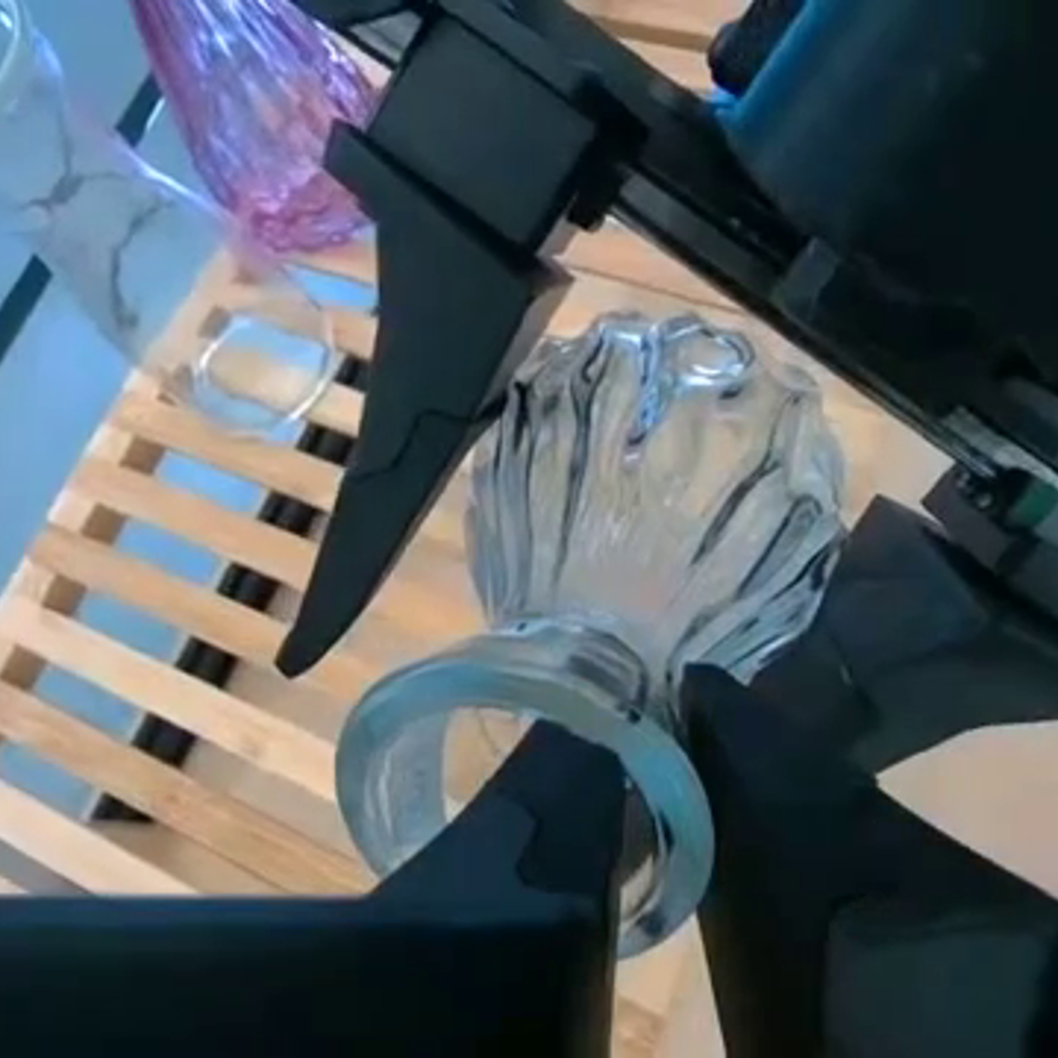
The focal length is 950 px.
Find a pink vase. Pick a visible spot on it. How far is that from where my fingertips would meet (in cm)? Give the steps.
Where the fingertips would meet: pixel (643, 705), depth ≈ 11.0 cm
Pink vase: pixel (257, 74), depth ≈ 29.1 cm
Forward = object depth − fingertip depth = 29.1 − 11.0 = 18.1 cm
Right of the fingertips ≈ -10.2 cm
Down from the fingertips ≈ -16.2 cm
Distance = √(forward² + right² + down²) = √(18.1² + (-10.2)² + (-16.2)²) = 26.3 cm
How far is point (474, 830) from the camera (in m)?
0.067
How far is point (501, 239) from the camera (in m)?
0.119
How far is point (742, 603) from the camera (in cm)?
13.9
